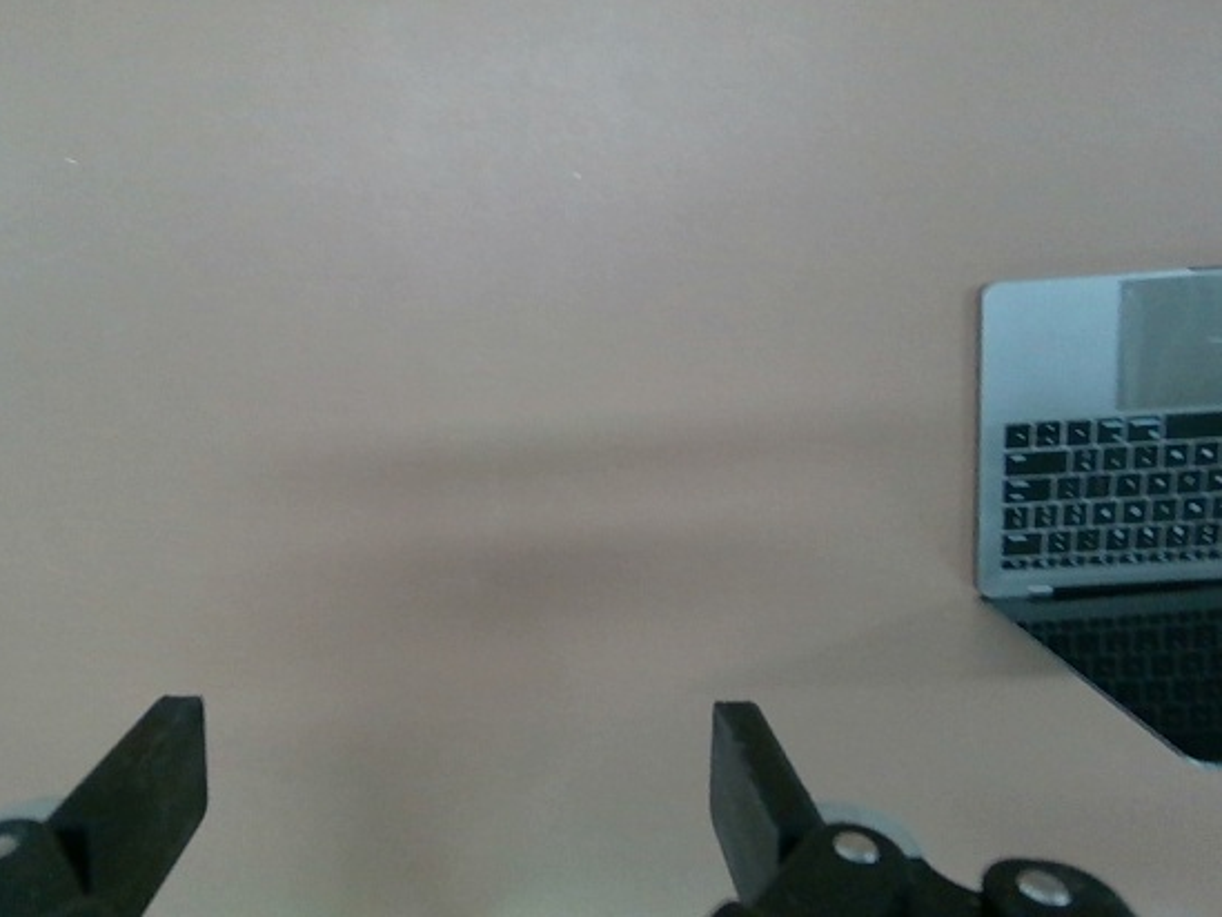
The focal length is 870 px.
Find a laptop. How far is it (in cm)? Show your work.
Pixel: (1100, 366)
Edges: (1098, 277), (1098, 688)
Apparent size = 688 - 277 = 411 px
True size ≈ 24.9 cm
Distance from the camera = focal length * true size / apparent size = 870 * 24.9 / 411 = 52.7 cm
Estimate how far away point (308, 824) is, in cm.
63.0
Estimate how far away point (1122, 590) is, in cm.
56.9
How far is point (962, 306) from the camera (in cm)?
54.6
